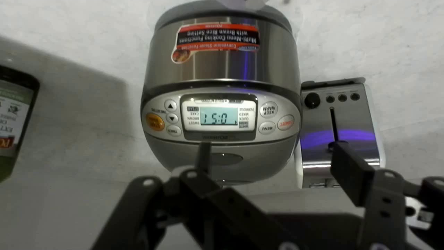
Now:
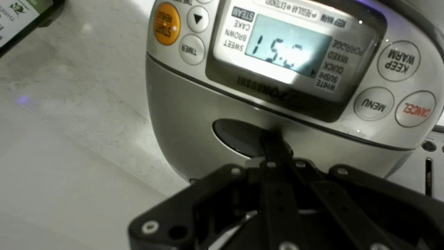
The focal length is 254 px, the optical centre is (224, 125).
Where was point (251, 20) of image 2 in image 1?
[197, 110]
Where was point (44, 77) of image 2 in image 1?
[39, 141]
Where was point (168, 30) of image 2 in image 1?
[157, 125]
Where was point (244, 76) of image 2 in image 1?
[204, 134]
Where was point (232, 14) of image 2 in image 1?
[188, 110]
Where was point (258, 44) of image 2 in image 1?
[205, 118]
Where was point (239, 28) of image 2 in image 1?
[193, 115]
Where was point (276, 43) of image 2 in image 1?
[213, 115]
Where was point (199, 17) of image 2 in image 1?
[173, 117]
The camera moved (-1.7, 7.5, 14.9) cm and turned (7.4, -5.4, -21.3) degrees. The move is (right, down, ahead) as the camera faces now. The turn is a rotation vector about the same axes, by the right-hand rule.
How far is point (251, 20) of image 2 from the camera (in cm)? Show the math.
Same point in image 1: (197, 110)
Lens distortion: small
Corrected for the turn = (197, 110) rotated by (-7.4, 5.4, 21.3) degrees = (222, 138)
Disparity in y = 138 - 20 = 118 px
Pixels from centre = 138 - 125 = 13 px
Depth = (focal length · move down - pixels from centre · move ahead) / disparity = (254 · 7.5 - 13 · 14.9) / 118 = (1905 - 193.7) / 118 = 1711.3 / 118 = 14.5 cm
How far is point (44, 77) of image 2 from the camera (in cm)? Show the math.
Same point in image 1: (39, 141)
Lens distortion: small
Corrected for the turn = (39, 141) rotated by (-7.4, 5.4, 21.3) degrees = (74, 111)
Disparity in y = 111 - 77 = 34 px
Pixels from centre = 111 - 125 = -14 px
Depth = (focal length · move down - pixels from centre · move ahead) / disparity = (254 · 7.5 - (-14) · 14.9) / 34 = (1905 - (-208.6)) / 34 = 2113.6 / 34 = 62.2 cm
